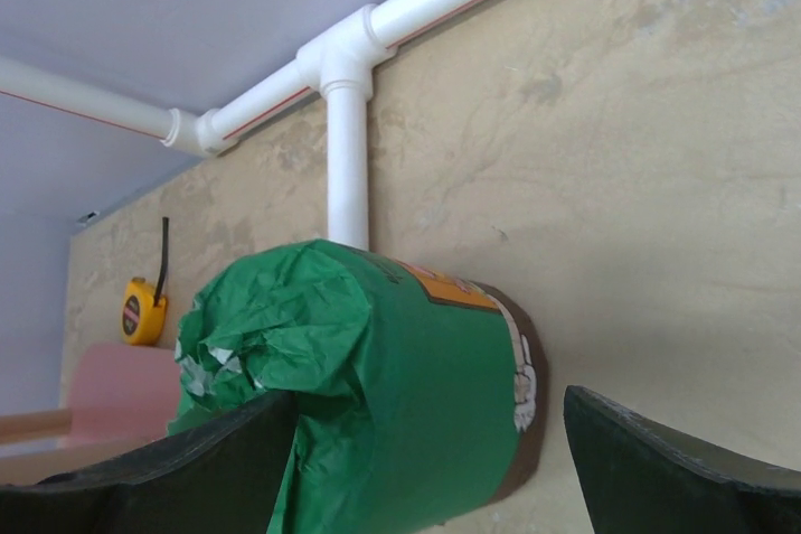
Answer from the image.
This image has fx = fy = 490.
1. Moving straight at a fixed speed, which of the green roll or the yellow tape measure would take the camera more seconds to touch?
the yellow tape measure
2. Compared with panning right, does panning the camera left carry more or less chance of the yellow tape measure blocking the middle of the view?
more
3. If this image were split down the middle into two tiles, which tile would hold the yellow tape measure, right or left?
left
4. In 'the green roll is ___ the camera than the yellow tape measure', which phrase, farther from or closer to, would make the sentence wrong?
farther from
